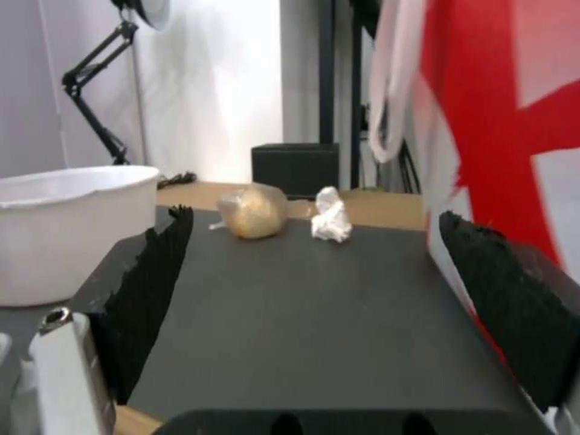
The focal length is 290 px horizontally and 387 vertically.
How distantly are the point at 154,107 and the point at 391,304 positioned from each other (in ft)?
3.245

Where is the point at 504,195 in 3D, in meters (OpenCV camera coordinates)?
(0.134, -0.011, 0.184)

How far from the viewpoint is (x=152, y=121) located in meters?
1.044

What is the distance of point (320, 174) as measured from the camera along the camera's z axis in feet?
2.181

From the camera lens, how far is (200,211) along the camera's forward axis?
633mm

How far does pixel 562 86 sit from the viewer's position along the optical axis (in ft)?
0.465

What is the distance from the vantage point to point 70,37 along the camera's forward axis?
42.26 inches

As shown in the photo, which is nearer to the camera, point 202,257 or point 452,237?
point 452,237

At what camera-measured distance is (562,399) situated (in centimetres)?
7.5

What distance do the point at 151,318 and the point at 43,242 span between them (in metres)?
0.294

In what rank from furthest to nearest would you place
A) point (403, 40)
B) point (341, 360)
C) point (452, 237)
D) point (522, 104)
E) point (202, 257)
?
1. point (202, 257)
2. point (341, 360)
3. point (403, 40)
4. point (522, 104)
5. point (452, 237)

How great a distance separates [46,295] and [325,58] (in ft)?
2.620

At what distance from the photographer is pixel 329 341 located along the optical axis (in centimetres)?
27.7

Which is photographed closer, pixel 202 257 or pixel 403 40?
pixel 403 40

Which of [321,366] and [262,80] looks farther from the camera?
[262,80]

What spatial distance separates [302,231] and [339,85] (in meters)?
0.910

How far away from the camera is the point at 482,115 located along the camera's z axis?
19.6cm

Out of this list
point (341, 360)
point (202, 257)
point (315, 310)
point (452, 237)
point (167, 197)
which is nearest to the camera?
point (452, 237)

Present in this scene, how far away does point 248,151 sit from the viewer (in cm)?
90.1

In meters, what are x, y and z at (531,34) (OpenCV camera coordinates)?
(0.126, -0.073, 0.153)

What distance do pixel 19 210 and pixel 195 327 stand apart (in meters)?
0.186

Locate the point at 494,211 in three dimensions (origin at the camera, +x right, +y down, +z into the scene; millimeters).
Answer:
(134, -4, 194)

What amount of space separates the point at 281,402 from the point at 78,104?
97.2 centimetres
